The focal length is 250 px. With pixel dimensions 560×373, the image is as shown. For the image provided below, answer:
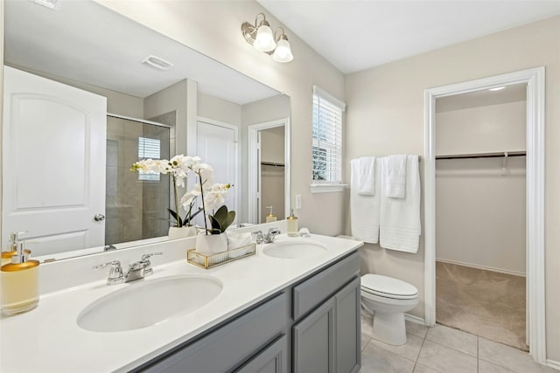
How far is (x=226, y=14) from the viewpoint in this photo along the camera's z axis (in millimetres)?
1425

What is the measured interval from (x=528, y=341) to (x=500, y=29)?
2.36 meters

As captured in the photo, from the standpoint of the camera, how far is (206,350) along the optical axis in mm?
678

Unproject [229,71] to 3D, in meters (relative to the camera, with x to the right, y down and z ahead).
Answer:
(-0.30, -0.68, 1.46)

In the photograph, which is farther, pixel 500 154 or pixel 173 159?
pixel 500 154

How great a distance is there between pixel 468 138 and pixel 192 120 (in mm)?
3747

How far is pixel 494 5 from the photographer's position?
163 cm

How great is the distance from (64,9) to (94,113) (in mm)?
369

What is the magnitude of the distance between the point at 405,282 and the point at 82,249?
2.24 m

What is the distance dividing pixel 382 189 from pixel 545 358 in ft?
5.15

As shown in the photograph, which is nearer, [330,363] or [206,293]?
[206,293]

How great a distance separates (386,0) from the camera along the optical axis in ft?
5.24

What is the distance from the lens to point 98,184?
0.97 m

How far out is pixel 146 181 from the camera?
110 centimetres

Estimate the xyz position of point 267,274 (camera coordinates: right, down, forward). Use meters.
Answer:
(-0.05, 0.37, 1.03)

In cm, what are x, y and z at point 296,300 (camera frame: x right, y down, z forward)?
(7, 47, 102)

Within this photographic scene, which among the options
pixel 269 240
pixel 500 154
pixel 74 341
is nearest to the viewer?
pixel 74 341

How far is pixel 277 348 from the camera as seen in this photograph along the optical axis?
0.92m

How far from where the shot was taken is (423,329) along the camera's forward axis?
211 centimetres

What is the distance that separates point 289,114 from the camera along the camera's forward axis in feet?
6.30

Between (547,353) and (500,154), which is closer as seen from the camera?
(547,353)

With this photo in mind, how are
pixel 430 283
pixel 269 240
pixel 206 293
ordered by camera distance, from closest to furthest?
pixel 206 293
pixel 269 240
pixel 430 283

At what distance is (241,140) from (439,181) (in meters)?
3.37
